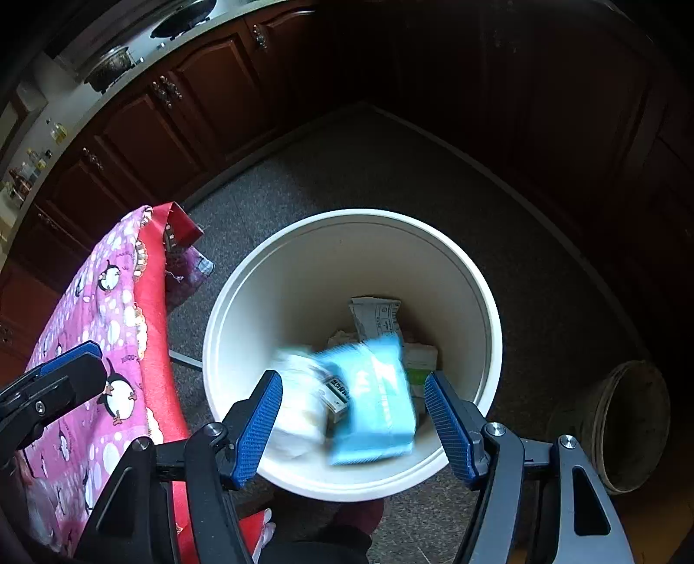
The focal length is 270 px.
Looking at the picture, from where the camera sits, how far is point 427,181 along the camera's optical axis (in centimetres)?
83.3

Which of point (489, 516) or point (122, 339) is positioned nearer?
point (489, 516)

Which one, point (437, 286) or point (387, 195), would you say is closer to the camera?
point (437, 286)

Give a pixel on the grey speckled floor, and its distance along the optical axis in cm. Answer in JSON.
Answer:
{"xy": [390, 173], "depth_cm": 88.8}

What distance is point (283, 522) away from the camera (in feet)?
1.711

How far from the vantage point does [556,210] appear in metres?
0.559

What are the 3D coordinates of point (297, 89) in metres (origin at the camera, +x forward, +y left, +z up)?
(0.889, 0.233, 0.985)

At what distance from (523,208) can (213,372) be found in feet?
3.043

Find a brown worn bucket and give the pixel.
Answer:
(628, 425)

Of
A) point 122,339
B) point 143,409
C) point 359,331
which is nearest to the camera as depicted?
point 143,409

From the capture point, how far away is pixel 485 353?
0.191 m

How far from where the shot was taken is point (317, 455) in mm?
240

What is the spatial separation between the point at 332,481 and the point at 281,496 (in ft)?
1.757

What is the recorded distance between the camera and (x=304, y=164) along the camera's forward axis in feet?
3.389

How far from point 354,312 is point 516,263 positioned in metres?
0.539

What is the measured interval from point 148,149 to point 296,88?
2.311 ft

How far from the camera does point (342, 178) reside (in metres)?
0.937

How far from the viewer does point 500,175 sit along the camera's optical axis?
2.281 feet

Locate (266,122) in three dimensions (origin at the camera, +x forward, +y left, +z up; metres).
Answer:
(0.966, 0.379, 0.850)
